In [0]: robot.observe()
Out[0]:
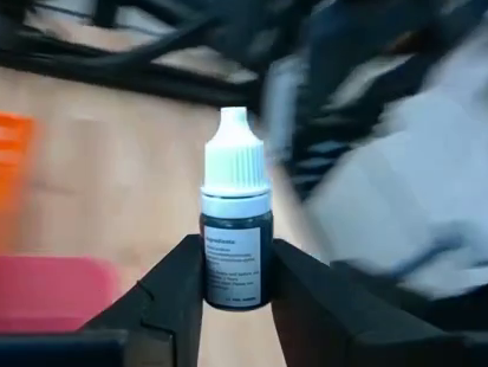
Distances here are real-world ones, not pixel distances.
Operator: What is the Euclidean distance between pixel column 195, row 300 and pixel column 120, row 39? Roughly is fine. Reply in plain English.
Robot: Somewhere around 642 millimetres.
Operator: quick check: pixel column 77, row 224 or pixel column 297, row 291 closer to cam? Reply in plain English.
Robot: Pixel column 297, row 291 is closer to the camera.
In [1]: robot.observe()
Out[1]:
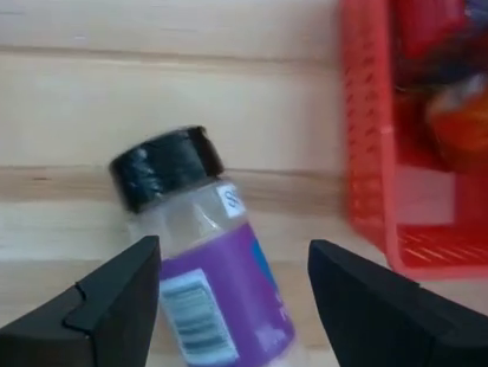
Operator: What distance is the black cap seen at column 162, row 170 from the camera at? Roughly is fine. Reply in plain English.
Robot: 140 millimetres from the camera.
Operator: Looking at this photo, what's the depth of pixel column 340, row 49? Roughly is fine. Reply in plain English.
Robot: That's 201 millimetres.
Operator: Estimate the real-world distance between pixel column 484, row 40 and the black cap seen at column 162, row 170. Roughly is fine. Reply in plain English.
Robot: Roughly 127 millimetres in a straight line.
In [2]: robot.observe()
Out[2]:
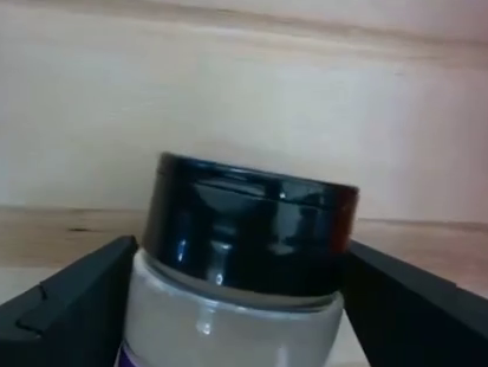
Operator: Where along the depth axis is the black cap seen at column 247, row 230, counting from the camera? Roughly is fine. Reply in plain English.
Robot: About 78 millimetres.
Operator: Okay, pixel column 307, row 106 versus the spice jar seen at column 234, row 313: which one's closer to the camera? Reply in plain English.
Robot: The spice jar seen at column 234, row 313 sits closer.
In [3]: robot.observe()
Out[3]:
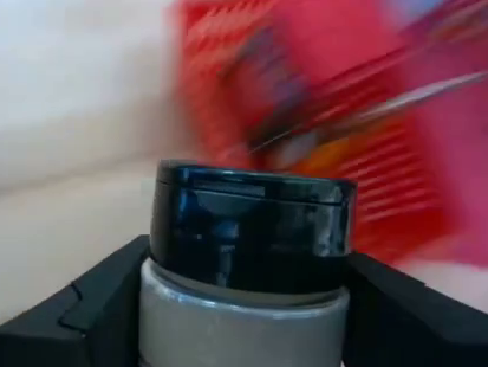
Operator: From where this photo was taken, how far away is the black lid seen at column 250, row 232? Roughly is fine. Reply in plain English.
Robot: Estimated at 72 millimetres.
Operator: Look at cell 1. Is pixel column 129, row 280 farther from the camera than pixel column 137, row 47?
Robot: no
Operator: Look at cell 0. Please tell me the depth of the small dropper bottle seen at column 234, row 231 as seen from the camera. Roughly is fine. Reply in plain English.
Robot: Somewhere near 88 millimetres.
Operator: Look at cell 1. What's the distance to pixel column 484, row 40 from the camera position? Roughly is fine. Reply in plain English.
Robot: 150 millimetres or so.
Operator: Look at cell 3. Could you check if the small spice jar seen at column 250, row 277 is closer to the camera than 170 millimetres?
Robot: yes
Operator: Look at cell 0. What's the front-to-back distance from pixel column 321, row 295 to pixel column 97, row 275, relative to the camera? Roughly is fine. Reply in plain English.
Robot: Around 176 millimetres, I think.
